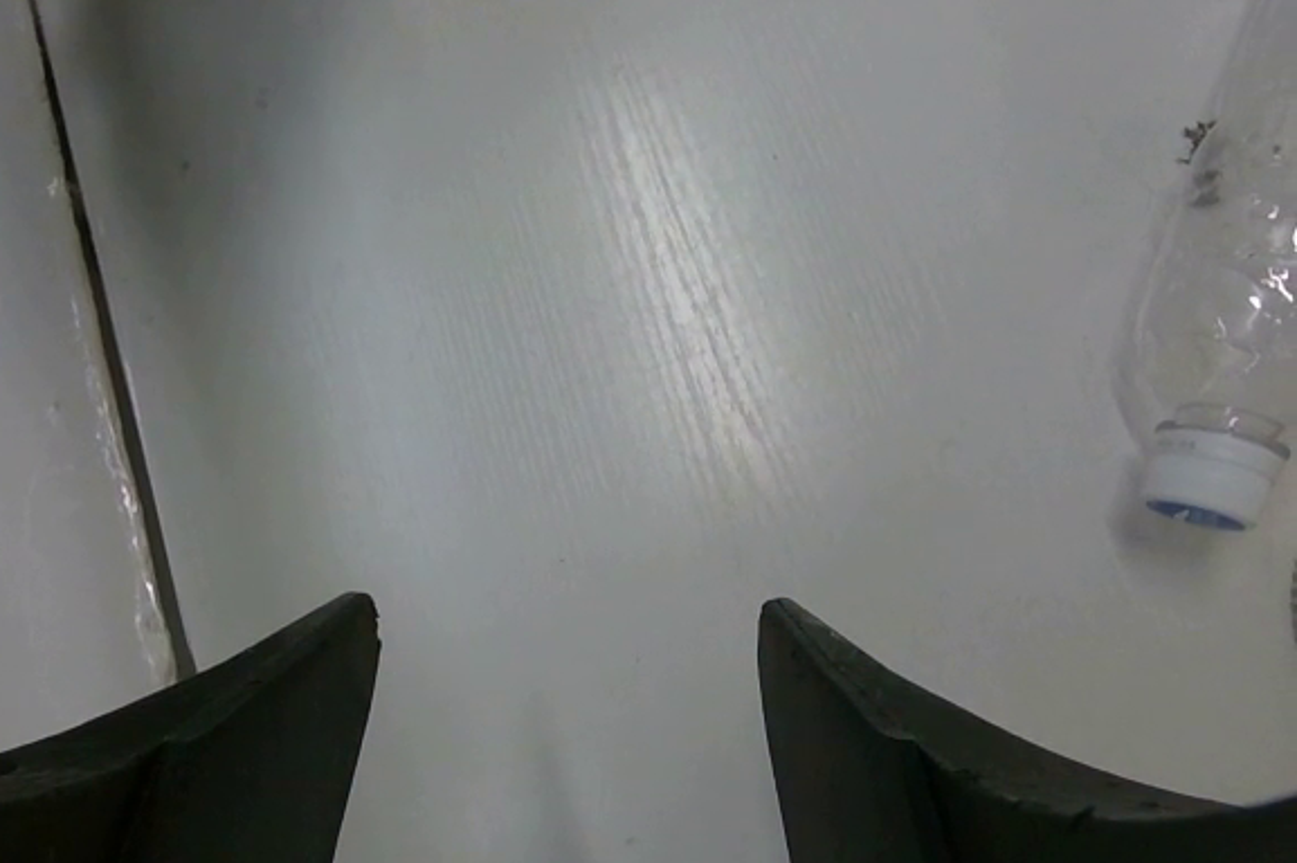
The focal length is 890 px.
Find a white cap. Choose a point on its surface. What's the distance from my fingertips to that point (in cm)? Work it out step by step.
Where the fingertips would meet: at (562, 617), depth ≈ 14.9 cm
White cap: at (1210, 477), depth ≈ 24.0 cm
Ahead = object depth - fingertip depth = 24.0 - 14.9 = 9.1 cm
Right of the fingertips ≈ 17.4 cm
Down from the fingertips ≈ -2.6 cm
Total distance = √(ahead² + right² + down²) = √(9.1² + 17.4² + (-2.6)²) = 19.8 cm
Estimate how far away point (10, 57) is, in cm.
35.9
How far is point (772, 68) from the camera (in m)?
0.311
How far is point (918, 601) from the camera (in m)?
0.286
